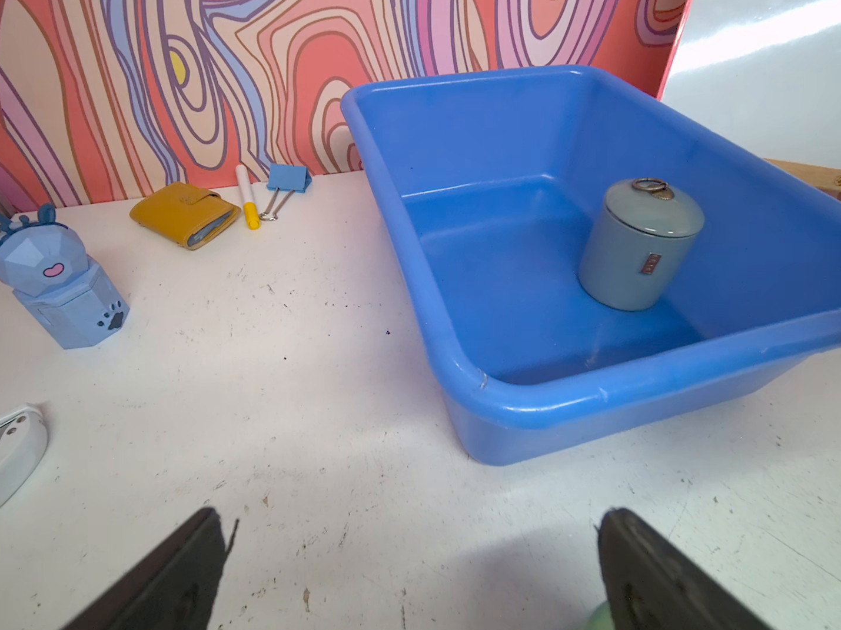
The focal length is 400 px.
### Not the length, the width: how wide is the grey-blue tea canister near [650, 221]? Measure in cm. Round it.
8cm

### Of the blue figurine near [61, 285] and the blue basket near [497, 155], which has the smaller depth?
The blue figurine

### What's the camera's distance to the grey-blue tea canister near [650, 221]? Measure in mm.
318mm

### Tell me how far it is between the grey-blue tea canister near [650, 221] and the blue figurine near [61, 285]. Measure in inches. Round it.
19in

